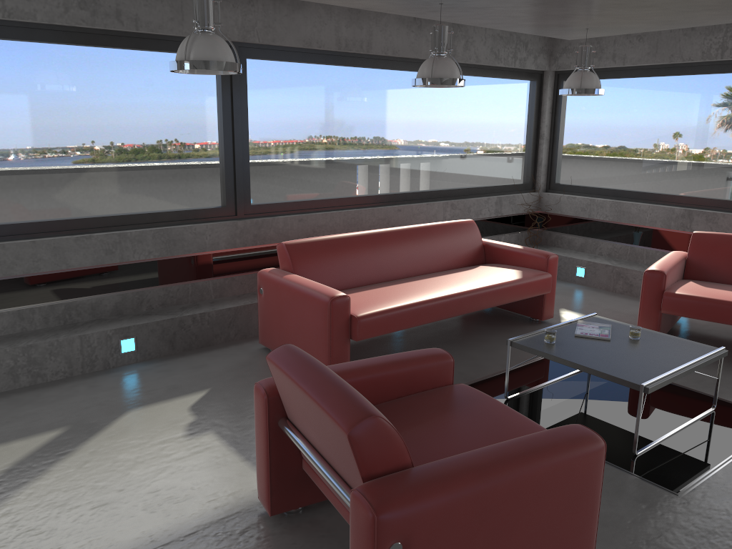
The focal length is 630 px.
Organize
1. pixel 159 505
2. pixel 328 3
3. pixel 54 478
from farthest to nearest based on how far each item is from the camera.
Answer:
pixel 328 3 > pixel 54 478 > pixel 159 505

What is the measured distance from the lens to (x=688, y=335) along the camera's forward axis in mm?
5664

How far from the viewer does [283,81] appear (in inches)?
225

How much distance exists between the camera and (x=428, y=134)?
695 centimetres

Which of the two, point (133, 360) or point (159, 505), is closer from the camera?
point (159, 505)

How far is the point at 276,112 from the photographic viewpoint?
5.74 metres

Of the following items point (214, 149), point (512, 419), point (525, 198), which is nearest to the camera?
point (512, 419)

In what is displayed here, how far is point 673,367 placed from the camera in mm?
3782

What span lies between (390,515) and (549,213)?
669cm

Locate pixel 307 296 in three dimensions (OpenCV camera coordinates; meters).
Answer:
(-0.41, 0.15, 4.49)

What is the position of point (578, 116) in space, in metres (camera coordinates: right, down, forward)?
(2.60, -1.94, 7.76)

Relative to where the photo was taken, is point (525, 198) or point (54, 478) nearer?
point (54, 478)

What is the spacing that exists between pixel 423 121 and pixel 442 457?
4.93m

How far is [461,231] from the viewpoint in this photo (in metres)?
6.17

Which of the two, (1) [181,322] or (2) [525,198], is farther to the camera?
(2) [525,198]

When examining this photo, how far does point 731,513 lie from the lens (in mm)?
3070

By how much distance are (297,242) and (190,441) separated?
6.34ft

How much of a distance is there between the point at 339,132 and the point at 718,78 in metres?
3.91

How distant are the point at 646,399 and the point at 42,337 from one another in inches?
167

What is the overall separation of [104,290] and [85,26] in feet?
6.37

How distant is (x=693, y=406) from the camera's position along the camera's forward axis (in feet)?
13.9

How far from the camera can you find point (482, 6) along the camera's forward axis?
15.0ft

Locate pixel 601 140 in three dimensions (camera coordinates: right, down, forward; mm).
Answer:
(2813, -1601, 7571)
